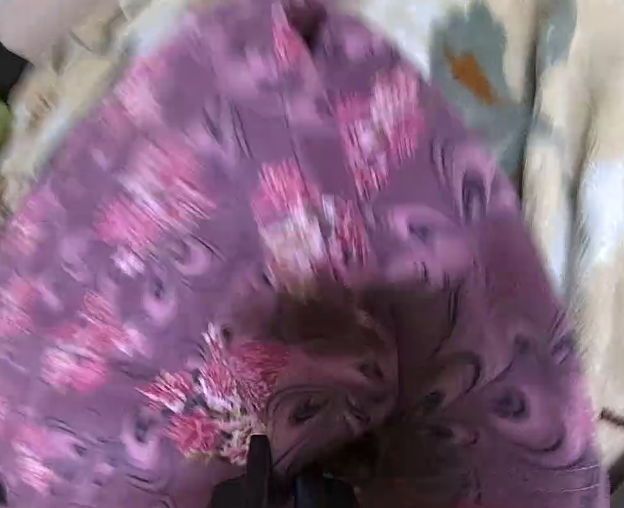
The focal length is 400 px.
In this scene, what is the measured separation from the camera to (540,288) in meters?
0.095

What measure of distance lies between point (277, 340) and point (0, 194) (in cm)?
50.3

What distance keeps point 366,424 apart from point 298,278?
0.057 metres

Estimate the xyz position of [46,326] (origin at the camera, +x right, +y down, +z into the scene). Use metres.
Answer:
(-0.165, 0.037, 0.204)

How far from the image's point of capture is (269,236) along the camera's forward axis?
154 millimetres

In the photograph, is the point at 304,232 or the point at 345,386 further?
the point at 304,232

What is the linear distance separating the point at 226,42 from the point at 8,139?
1.871ft

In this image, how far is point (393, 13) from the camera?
19.3cm

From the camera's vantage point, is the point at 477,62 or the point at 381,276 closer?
the point at 381,276

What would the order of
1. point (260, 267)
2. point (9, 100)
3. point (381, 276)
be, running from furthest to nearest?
point (9, 100), point (260, 267), point (381, 276)

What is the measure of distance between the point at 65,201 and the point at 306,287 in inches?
7.48

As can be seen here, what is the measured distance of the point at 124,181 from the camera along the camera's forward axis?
200 mm

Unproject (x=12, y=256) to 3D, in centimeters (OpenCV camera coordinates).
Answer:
(-23.0, -1.2, 24.6)

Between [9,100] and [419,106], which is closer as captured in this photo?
[419,106]

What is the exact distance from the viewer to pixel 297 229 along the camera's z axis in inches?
5.88

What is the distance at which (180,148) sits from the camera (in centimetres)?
18.6

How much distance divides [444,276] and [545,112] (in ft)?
0.239

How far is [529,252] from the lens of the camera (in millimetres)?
102

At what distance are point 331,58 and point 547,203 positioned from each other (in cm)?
11.4

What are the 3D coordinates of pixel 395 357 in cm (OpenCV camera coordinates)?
(2.7, 3.2, 12.2)

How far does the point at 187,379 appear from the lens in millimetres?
153

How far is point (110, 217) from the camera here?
202 millimetres

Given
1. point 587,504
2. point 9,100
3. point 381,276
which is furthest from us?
point 9,100
